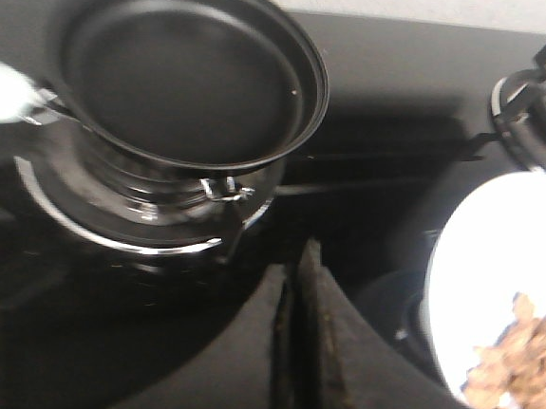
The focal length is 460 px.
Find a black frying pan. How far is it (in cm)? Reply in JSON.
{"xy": [195, 77], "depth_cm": 31.7}
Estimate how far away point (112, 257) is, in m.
0.295
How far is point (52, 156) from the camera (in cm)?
30.4
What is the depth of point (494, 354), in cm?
28.9
